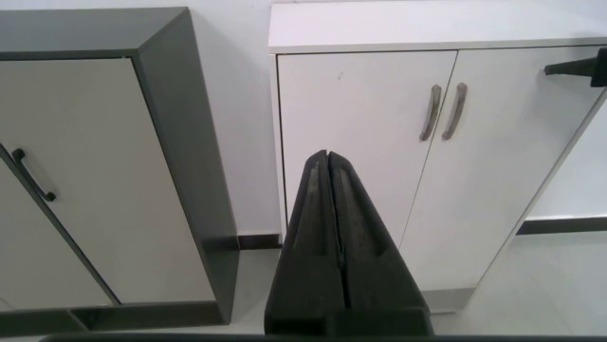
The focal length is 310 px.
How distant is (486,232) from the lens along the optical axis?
0.629 m

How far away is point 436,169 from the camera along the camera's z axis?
0.514 meters

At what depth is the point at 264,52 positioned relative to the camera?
637 millimetres

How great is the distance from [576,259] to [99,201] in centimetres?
130.3

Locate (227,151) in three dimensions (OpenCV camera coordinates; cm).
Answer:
(-18.2, -5.6, 78.2)

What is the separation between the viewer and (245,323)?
2.826 feet

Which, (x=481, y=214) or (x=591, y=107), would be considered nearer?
(x=591, y=107)

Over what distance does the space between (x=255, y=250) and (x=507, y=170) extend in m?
0.740

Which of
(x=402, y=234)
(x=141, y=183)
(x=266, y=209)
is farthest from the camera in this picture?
(x=266, y=209)

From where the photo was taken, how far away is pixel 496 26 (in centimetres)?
44.1

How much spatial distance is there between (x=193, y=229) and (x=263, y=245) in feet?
1.528

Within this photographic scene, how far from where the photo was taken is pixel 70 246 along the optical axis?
1.966ft

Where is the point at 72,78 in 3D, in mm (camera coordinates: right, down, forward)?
(-280, -117, 388)

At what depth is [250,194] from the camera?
2.889 feet

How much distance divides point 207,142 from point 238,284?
18.94 inches

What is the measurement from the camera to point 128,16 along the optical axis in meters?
0.513

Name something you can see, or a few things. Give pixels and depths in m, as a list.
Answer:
- white cabinet (408,38): 0.387 m
